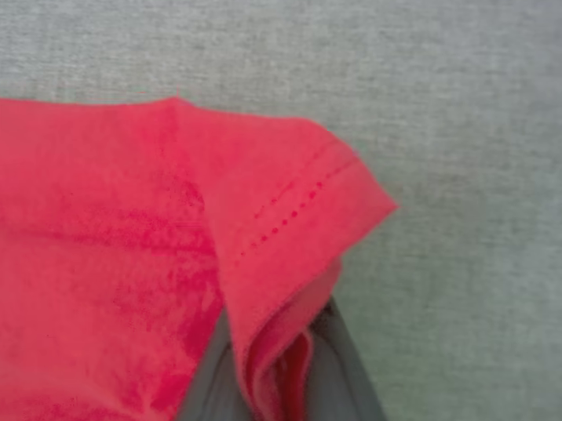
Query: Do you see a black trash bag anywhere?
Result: no
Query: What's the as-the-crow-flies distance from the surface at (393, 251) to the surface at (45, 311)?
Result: 0.116 meters
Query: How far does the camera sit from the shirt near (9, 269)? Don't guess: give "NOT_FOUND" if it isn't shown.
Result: 0.126 meters
